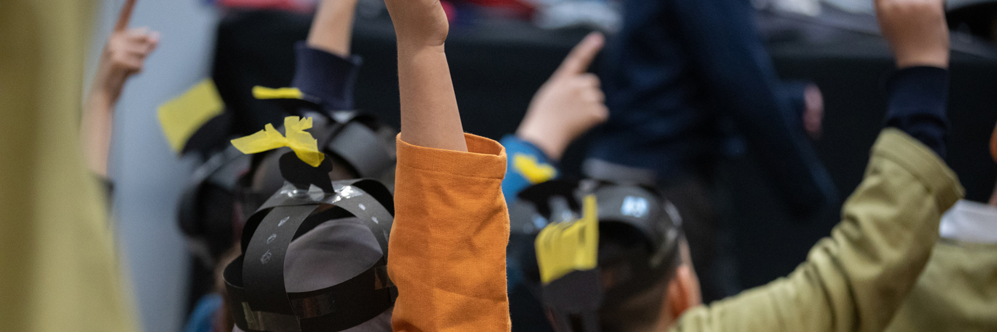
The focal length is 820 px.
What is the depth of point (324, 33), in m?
0.929
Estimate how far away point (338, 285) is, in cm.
60.6
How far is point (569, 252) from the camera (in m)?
0.826
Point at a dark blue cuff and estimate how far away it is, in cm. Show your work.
Position in the image: (920, 105)
Edges: (910, 68), (939, 156)
Size in the image = sqrt((939 - 910)^2 + (156 - 68)^2) = 93 px
Physical size ≈ 9.1 cm
Distance from the camera = focal length * physical size / size in the image = 820 * 9.1 / 93 = 80.2 cm
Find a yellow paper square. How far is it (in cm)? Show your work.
Position in the image: (189, 113)
Edges: (167, 140), (214, 87)
Size in the image = sqrt((214 - 167)^2 + (140 - 87)^2) = 71 px
Physical size ≈ 8.4 cm
Distance from the camera = focal length * physical size / size in the image = 820 * 8.4 / 71 = 97.0 cm
